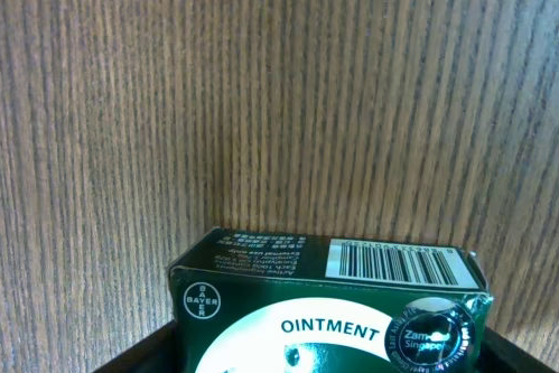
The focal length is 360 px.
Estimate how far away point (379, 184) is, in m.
0.090
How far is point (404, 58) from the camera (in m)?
0.082
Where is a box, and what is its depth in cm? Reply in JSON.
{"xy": [323, 318], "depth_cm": 7.1}
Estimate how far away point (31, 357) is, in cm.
11.7
